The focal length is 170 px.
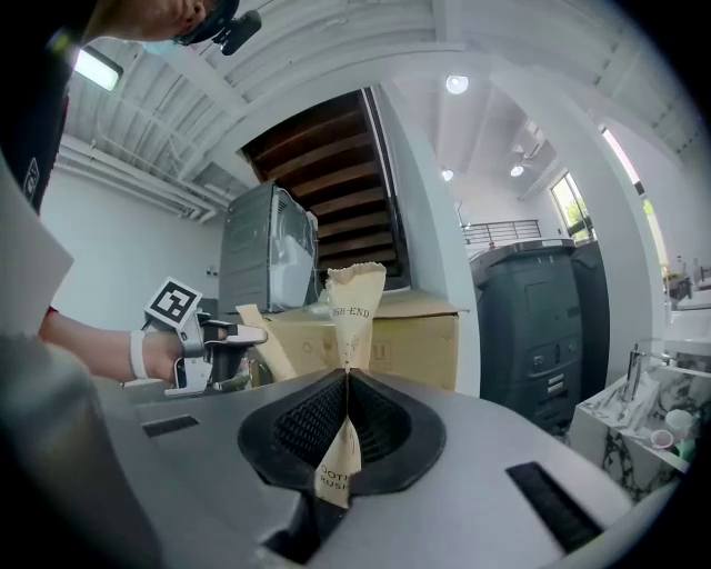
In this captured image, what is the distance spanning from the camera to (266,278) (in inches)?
32.33

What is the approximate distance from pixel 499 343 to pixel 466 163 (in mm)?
3407

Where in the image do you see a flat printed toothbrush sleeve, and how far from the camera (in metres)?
(353, 303), 0.118 metres

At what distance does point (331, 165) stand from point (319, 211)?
0.530m

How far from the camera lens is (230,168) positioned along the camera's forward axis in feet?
4.251

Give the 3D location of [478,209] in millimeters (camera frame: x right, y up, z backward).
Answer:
(2590, 1569, -2910)

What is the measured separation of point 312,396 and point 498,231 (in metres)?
4.380

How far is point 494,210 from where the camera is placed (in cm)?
279.2

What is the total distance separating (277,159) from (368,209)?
3.625 ft

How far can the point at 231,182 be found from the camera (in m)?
1.610

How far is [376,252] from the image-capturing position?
2212mm

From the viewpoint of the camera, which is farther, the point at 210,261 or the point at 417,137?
the point at 210,261

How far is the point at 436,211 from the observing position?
576 mm

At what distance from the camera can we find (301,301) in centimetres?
100.6

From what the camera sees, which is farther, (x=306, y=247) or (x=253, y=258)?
(x=306, y=247)

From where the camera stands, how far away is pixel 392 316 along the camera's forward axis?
13.17 inches

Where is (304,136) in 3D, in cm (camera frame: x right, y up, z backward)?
(-45.2, 132.4, -118.4)

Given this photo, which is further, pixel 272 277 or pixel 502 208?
pixel 502 208
